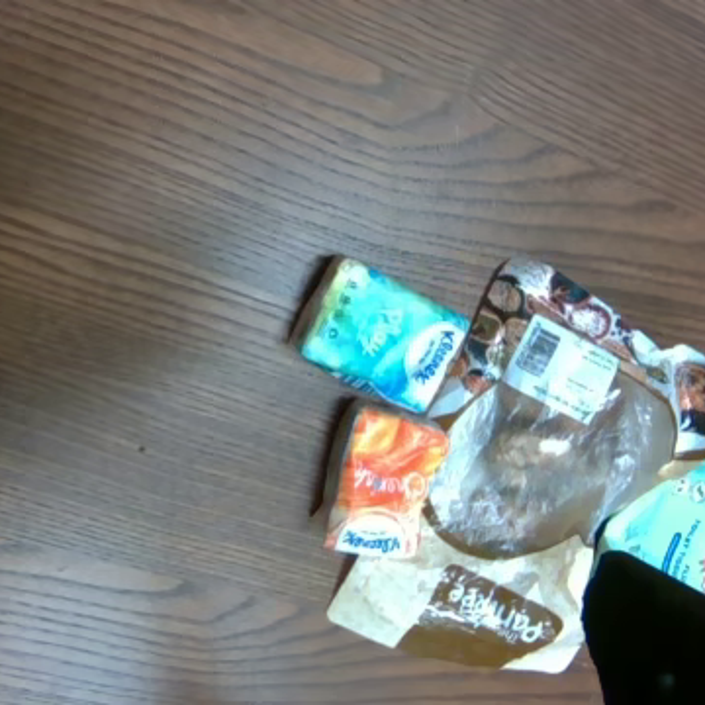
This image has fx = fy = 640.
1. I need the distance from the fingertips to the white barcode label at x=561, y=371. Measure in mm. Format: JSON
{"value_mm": 274}
